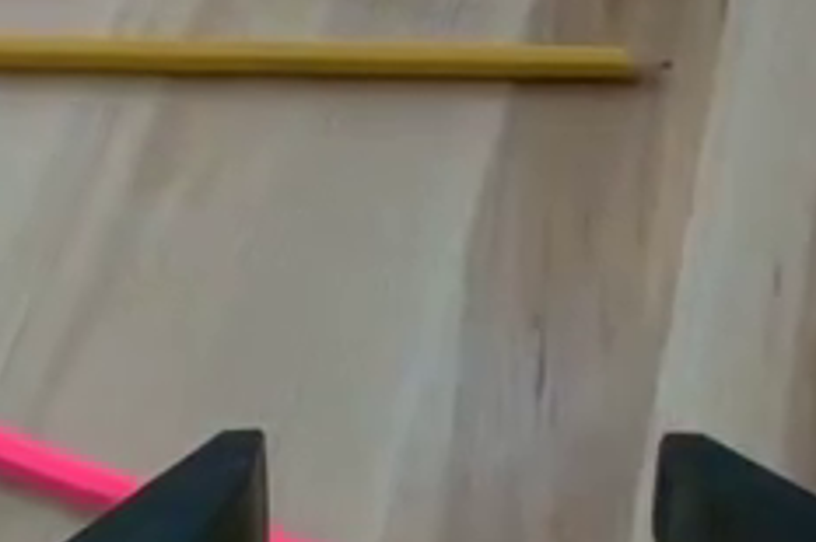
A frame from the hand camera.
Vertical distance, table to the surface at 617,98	0 millimeters
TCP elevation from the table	96 millimeters
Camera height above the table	202 millimeters
